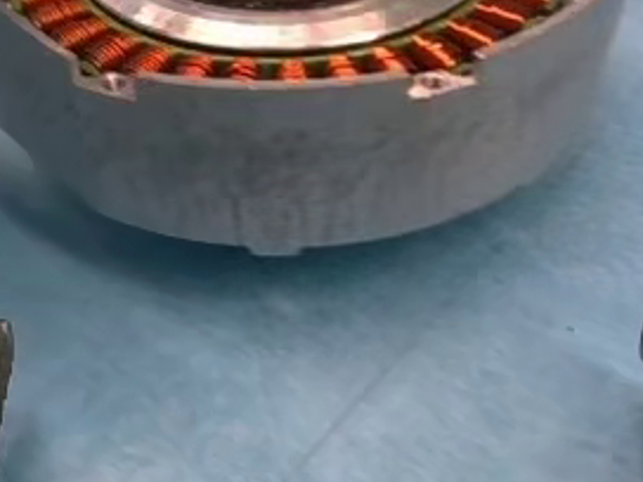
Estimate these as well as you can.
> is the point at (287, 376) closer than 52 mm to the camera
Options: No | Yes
No
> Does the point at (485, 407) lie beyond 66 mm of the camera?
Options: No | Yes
Yes
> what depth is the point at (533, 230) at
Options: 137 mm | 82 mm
137 mm
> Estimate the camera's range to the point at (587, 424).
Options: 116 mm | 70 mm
116 mm
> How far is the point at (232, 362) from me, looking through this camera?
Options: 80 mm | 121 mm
121 mm
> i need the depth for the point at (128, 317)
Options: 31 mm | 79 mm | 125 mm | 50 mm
125 mm
